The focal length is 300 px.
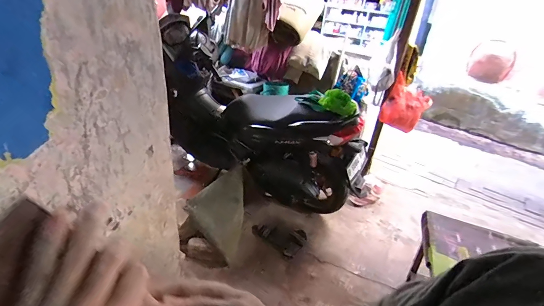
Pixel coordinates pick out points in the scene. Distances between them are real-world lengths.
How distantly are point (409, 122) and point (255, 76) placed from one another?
1.408m

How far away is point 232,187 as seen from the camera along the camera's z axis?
1.964 metres

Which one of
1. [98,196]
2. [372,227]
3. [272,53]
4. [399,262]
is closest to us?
[98,196]

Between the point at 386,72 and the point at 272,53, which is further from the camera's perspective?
the point at 272,53

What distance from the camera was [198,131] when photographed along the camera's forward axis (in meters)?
2.229

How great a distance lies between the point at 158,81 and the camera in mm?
277

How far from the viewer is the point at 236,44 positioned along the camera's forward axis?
8.476ft

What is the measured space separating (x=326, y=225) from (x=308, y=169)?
0.458 meters

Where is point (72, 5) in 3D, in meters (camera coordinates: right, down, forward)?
(-0.129, -0.095, 0.196)

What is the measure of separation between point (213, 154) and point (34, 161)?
2148mm

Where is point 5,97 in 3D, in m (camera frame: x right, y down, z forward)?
(-0.157, -0.033, 0.179)

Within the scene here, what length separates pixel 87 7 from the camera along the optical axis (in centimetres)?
20.4

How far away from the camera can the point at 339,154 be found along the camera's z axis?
1.650 meters

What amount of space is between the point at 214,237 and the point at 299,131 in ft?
2.496

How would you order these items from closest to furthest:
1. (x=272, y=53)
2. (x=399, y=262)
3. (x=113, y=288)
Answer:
1. (x=113, y=288)
2. (x=399, y=262)
3. (x=272, y=53)

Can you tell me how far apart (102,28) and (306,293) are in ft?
5.449

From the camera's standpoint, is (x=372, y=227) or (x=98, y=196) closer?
(x=98, y=196)

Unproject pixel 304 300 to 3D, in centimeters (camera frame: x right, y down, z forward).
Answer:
(17.3, 77.7, 159.3)

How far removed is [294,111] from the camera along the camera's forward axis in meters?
1.634

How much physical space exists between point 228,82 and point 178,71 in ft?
2.766

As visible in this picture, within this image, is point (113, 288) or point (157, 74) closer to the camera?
point (113, 288)

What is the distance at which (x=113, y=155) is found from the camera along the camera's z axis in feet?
0.856

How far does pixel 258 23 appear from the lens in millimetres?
2448
